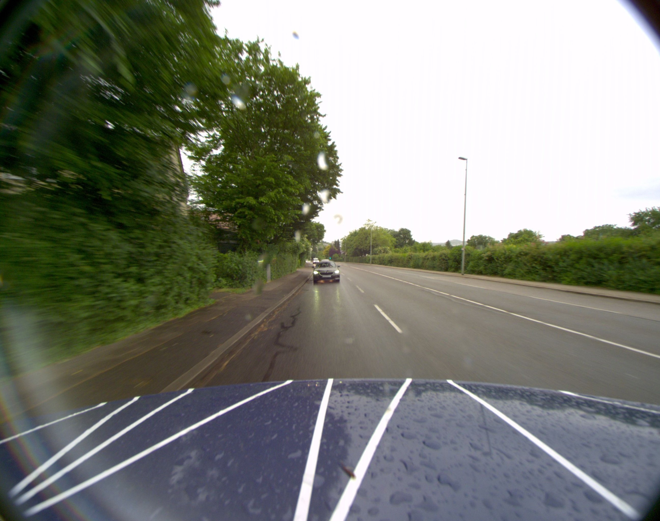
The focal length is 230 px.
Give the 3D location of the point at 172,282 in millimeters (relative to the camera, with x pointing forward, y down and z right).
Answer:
(5533, 468, -3783)

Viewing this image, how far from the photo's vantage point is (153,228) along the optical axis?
5733 millimetres

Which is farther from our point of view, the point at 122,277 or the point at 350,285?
the point at 350,285

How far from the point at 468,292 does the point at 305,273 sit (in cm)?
1686

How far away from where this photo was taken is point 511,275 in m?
16.8

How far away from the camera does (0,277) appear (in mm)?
2572

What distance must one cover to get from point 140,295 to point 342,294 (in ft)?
25.6

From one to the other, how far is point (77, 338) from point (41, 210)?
2061 millimetres

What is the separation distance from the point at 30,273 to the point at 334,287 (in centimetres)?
1162

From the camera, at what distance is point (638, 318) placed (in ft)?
21.6

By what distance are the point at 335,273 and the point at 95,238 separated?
12.8 meters

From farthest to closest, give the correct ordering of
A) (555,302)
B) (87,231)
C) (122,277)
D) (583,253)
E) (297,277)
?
(297,277), (583,253), (555,302), (122,277), (87,231)

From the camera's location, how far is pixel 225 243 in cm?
1340

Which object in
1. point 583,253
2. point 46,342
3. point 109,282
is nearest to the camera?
point 46,342

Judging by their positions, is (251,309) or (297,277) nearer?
(251,309)

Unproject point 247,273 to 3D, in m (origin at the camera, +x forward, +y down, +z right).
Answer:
(10.86, 0.47, -3.91)

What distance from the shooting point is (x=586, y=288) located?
1217 cm

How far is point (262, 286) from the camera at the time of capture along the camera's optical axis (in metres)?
13.3

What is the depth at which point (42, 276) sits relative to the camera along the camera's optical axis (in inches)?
115

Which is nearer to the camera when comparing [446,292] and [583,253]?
[446,292]

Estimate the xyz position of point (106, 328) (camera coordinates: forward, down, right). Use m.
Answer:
(3.86, 1.09, -3.74)

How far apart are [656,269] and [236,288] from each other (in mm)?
18152

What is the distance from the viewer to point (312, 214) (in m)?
20.2
